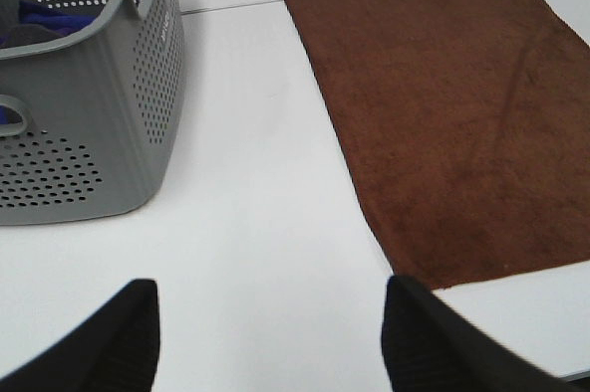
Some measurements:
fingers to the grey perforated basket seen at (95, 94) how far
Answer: 28.1 cm
